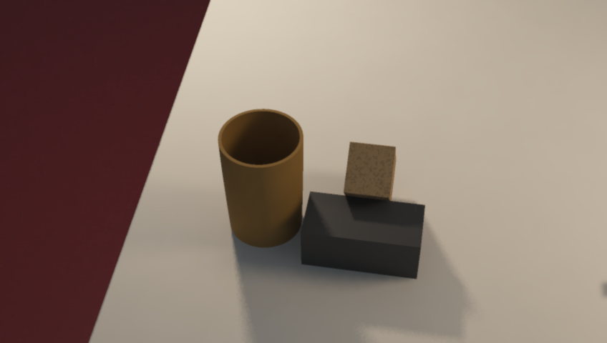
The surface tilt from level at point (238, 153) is 89 deg.
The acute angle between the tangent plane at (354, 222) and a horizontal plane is 0 deg.
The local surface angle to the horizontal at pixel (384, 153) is 36 deg.
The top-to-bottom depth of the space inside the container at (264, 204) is 4 inches.
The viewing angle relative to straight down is 44 deg.
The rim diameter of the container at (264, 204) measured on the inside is 3 inches.
